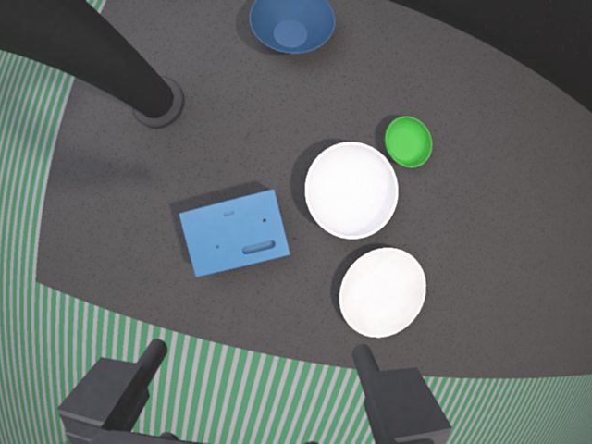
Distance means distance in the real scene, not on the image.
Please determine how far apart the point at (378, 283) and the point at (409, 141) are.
248 mm
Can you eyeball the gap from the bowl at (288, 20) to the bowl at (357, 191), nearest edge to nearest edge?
152 mm
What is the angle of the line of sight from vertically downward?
6 degrees
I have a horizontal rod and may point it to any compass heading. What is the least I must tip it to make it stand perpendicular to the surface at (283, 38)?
89 degrees
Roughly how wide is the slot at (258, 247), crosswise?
12 mm
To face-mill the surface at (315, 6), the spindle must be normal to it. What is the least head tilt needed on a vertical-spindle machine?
57 degrees
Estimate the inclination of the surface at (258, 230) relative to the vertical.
90 degrees
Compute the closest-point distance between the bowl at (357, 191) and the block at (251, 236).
42 mm
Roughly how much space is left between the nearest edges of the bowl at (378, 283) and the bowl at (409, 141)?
134 mm
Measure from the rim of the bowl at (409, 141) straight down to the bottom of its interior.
24 mm
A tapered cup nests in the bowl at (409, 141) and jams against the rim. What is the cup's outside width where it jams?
82 mm
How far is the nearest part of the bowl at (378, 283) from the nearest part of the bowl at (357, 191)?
33 mm
